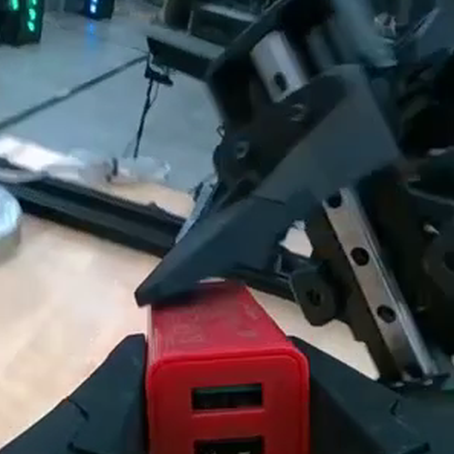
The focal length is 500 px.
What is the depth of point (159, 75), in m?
1.042
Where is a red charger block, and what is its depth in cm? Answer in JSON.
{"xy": [227, 399], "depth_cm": 8.1}
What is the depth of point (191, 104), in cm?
360.8
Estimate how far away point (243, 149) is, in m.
0.160
